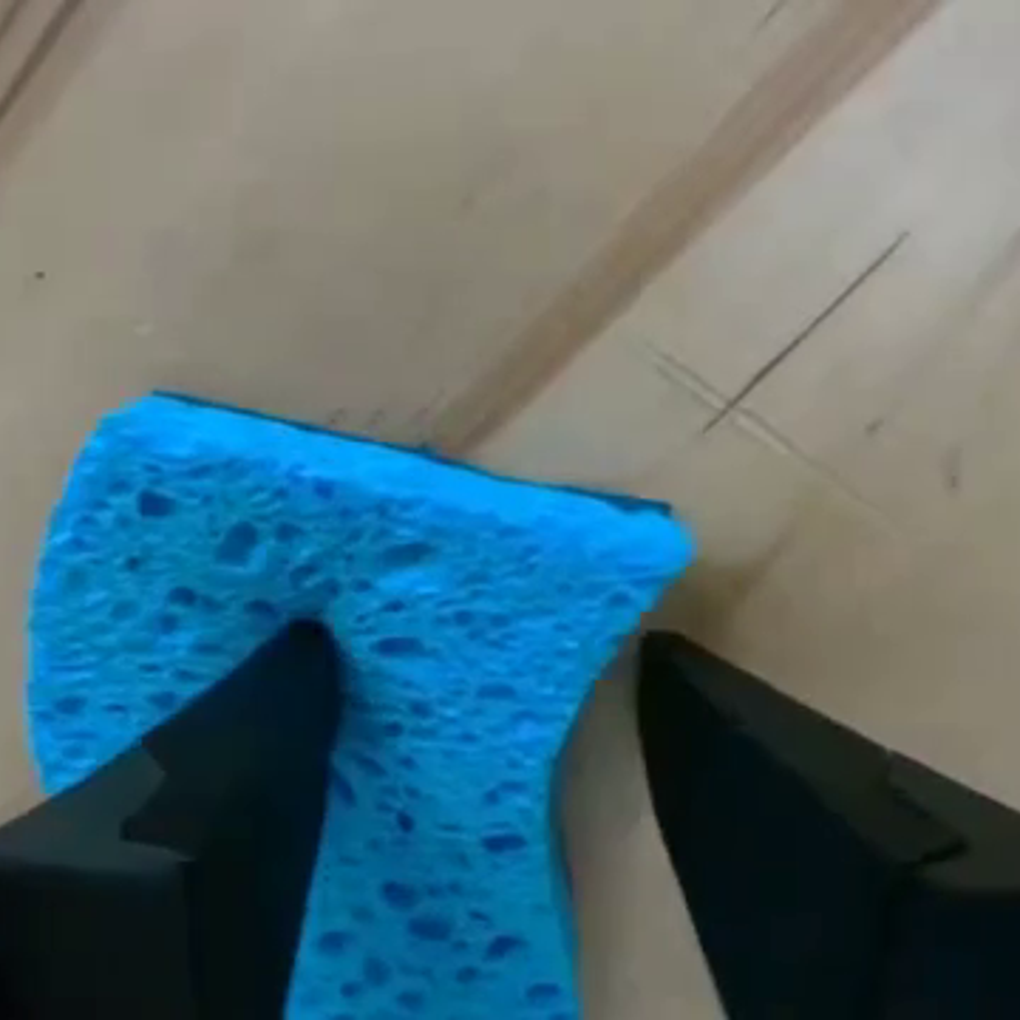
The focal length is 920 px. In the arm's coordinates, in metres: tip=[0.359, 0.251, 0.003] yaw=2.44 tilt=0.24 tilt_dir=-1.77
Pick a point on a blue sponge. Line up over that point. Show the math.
Blue sponge: at (344, 695)
Going straight down, the gripper lands at: (504, 678)
Offset right in the image ≈ -0.015 m
Offset up in the image ≈ 0.003 m
Image right, in the arm's axes = (cos(yaw), sin(yaw)) = (cos(2.44), sin(2.44)) = (-0.764, 0.645)
Image up, in the arm's axes = (-sin(yaw), cos(yaw)) = (-0.645, -0.764)
Move = offset right * image right + offset up * image up = -0.015 * (-0.764, 0.645) + 0.003 * (-0.645, -0.764) = (0.010, -0.012) m
Target = tip + move = (0.359, 0.251) + (0.010, -0.012) = (0.369, 0.239) m
Length of the move = sqrt(0.010^2 + (-0.012)^2) = 0.016 m
Lined up before the move (within 0.02 m)? 0.016 < 0.02, so yes
